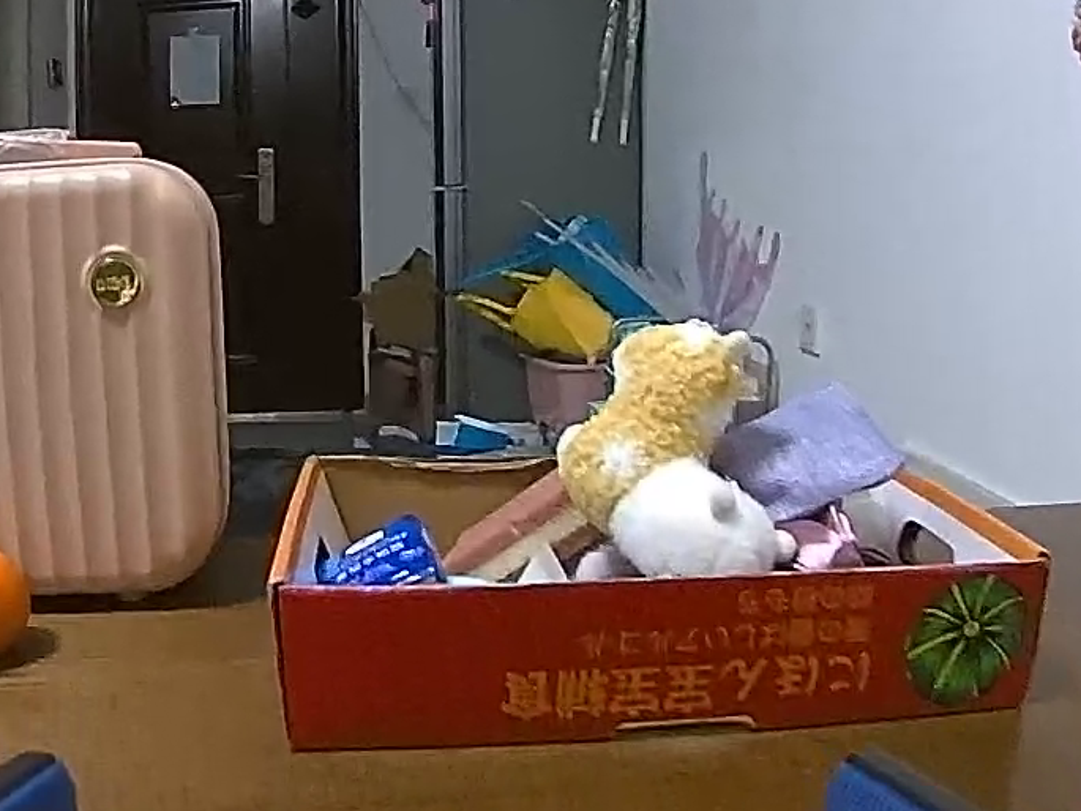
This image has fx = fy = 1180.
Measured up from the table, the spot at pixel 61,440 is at 9.8 cm.
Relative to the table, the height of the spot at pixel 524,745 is 0.0 cm.
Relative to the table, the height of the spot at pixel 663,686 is 2.6 cm.
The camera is 21.8 cm above the table.
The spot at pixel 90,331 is 15.4 cm above the table.
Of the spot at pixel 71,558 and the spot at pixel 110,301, the spot at pixel 110,301 is higher.
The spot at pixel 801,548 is 6.6 cm above the table.
